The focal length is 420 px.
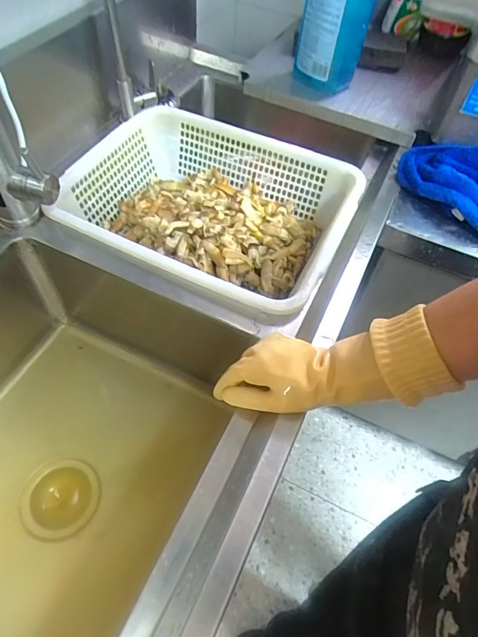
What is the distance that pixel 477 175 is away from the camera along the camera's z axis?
644mm

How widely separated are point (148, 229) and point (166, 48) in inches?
18.52

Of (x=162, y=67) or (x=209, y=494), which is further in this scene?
(x=162, y=67)

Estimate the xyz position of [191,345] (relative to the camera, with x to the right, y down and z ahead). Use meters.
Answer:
(-0.071, 0.040, 0.628)

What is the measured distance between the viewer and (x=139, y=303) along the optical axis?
603mm

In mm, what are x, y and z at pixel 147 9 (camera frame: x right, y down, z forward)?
(-189, -641, 875)

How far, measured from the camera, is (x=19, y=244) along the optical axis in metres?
0.605

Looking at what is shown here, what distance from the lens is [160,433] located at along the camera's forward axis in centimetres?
66.5

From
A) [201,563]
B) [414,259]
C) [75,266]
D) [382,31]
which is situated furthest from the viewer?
[382,31]

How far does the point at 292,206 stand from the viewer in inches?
30.65

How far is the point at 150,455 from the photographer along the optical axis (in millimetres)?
645

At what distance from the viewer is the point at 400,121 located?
798 mm

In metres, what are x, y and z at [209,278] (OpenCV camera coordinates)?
(-0.038, -0.053, 0.554)

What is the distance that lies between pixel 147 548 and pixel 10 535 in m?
0.187

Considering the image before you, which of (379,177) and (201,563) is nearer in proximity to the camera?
(201,563)

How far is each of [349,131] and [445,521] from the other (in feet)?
2.455

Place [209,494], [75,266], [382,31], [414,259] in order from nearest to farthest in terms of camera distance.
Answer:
[209,494] → [75,266] → [414,259] → [382,31]

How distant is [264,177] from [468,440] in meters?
0.785

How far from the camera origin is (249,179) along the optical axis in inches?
31.23

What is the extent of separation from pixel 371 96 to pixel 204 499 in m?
0.746

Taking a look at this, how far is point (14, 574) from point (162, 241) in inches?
19.88

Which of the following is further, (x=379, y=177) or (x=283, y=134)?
(x=283, y=134)

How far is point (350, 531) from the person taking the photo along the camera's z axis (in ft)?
3.633
